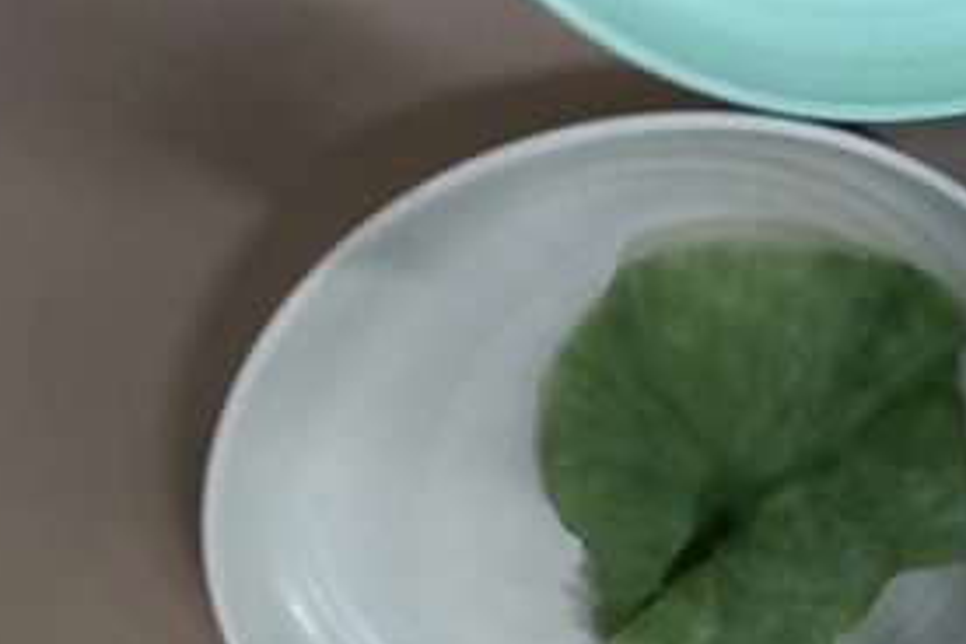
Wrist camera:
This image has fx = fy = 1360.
What's the actual width across the green lettuce leaf? 11.3 centimeters
distance camera the green lettuce leaf 29.0 centimeters
